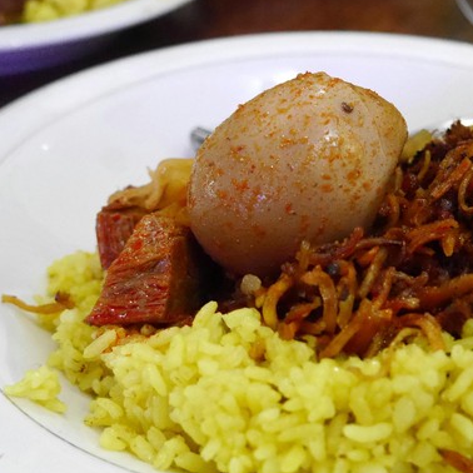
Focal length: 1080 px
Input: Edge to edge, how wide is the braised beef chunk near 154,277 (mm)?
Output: 31
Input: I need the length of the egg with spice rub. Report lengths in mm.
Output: 54
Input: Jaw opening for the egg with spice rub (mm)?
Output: 38
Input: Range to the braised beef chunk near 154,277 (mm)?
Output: 256
